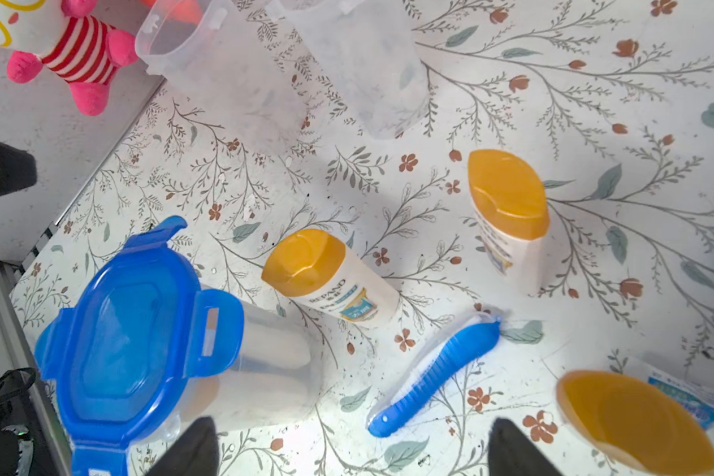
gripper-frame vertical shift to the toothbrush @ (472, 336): down 3.0 in
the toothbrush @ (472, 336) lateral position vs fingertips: right 2.9 in
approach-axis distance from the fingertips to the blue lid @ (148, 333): 2.7 in
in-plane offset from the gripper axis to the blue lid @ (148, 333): left 3.7 in / down 1.1 in
